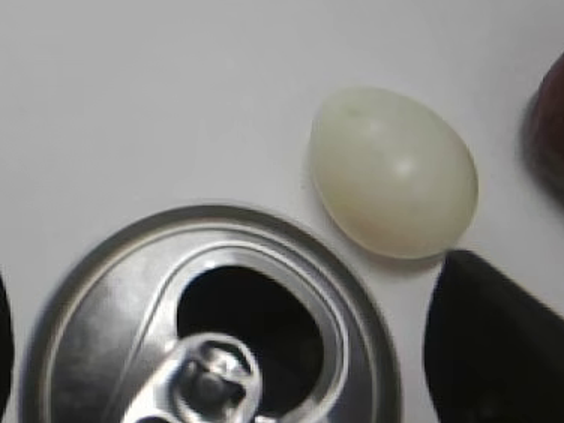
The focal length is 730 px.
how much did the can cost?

i can't tell its price from the photo.

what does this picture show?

an opened metal can seen from above next to a pale, egg-shaped object on a white surface, with dark shapes at the edges.

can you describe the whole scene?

the top of an opened silver can fills the lower left, and a smooth off-white oval object sits to its upper right on a plain white surface. a dark reddish rounded thing is partly visible at the right edge. blurry black shapes, probably the gripper's fingers, poke in at the lower right and left edge.

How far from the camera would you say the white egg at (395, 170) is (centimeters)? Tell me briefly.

The z-distance from the camera to the white egg at (395, 170) is 21.4 centimetres.

